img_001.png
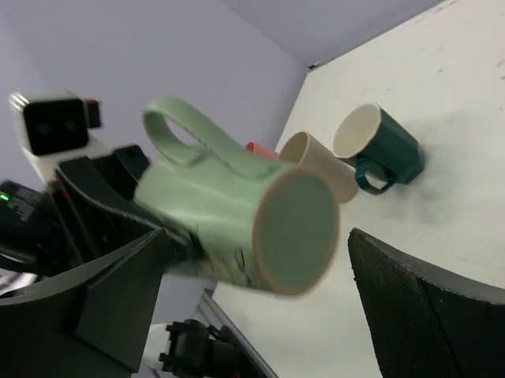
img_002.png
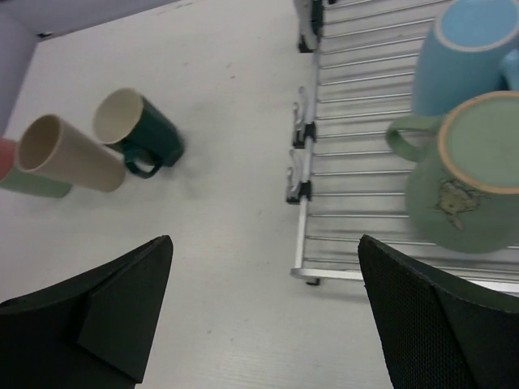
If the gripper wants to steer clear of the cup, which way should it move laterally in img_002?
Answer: right
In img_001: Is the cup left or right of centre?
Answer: right
